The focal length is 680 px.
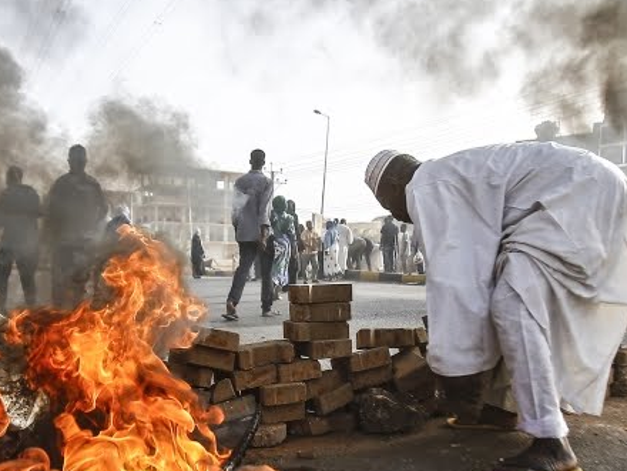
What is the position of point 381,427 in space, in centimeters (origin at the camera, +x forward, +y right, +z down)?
(390, 40, 113)

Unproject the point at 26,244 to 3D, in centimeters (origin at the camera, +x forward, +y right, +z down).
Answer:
(565, -224, 9)

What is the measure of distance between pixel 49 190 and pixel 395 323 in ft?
15.8

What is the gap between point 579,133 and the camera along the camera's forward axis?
17.9m

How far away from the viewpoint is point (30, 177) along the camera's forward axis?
5.56m

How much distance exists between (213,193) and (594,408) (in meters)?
6.00

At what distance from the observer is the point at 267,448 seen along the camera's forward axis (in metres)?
3.61

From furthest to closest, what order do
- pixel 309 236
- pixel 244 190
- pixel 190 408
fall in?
pixel 309 236 → pixel 244 190 → pixel 190 408

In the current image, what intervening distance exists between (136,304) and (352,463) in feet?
4.68

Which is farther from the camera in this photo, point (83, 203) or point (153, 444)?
point (83, 203)

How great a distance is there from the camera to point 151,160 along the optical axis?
6483 millimetres

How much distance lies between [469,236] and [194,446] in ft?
5.97

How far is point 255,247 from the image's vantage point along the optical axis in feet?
30.0

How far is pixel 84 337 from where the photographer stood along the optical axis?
3.27 metres

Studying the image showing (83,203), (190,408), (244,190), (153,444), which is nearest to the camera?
(153,444)

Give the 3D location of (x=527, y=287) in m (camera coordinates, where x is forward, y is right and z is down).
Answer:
(3.30, 1.08, 0.26)

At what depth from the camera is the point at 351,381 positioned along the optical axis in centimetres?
400

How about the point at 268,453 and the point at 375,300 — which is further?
the point at 375,300

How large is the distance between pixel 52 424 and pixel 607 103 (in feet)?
46.0

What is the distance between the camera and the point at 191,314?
4.16 meters

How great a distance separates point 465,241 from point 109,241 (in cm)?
283

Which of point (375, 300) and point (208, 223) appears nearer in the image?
point (208, 223)

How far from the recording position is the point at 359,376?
4042 mm
